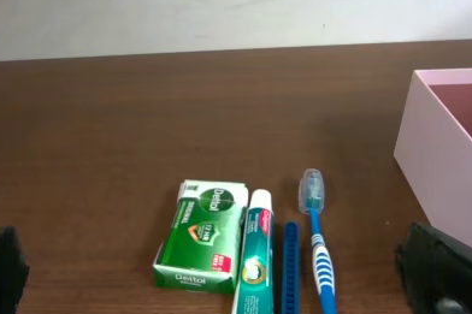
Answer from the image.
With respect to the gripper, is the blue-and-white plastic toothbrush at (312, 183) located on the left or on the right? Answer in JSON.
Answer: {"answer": "right"}
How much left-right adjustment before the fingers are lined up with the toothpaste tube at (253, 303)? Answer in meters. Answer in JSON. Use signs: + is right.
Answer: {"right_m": 0.025}
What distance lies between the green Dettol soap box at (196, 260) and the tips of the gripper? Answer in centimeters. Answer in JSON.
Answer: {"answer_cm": 18.2}
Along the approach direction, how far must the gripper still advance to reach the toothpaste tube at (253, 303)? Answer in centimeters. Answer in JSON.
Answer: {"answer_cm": 9.6}
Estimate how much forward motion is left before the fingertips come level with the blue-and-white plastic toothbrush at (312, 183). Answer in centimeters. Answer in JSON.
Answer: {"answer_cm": 19.4}
